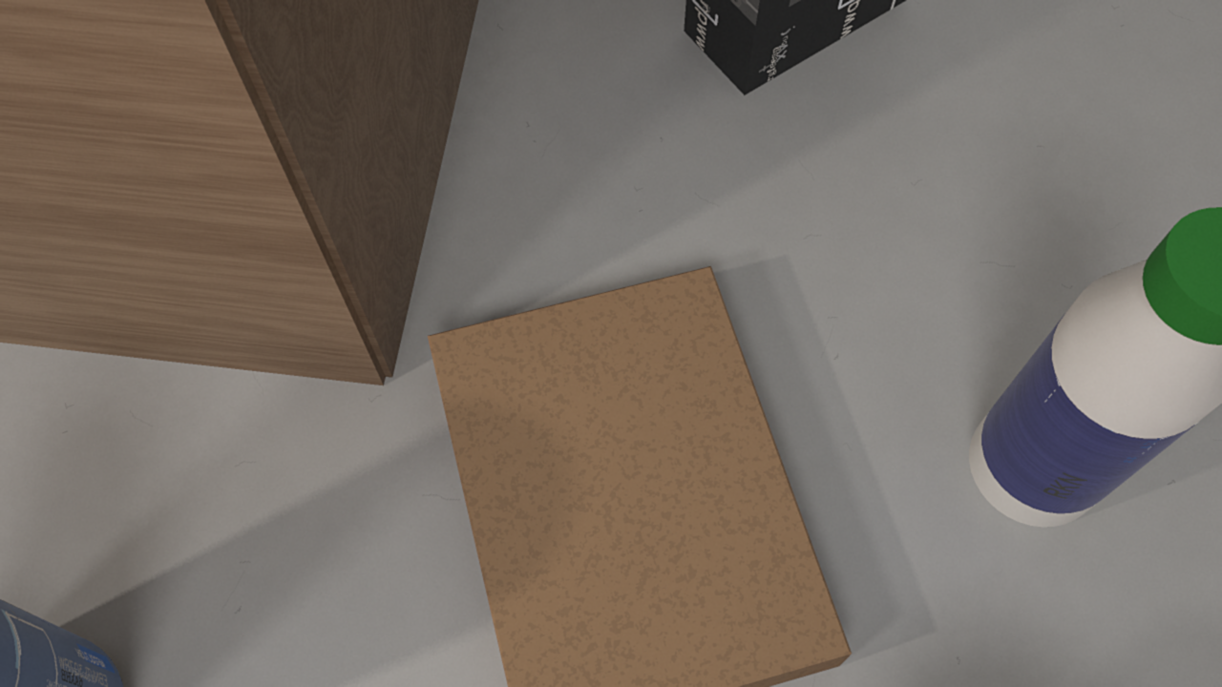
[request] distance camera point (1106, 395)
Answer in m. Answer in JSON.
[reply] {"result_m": 0.291}
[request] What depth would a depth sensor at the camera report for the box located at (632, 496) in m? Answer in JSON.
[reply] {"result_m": 0.355}
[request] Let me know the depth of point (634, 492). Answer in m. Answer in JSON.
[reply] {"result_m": 0.355}
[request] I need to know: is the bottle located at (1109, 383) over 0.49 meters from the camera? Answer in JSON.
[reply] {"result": false}
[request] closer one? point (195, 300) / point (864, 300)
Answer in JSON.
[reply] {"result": "point (195, 300)"}
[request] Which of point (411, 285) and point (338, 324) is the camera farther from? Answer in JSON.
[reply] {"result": "point (411, 285)"}
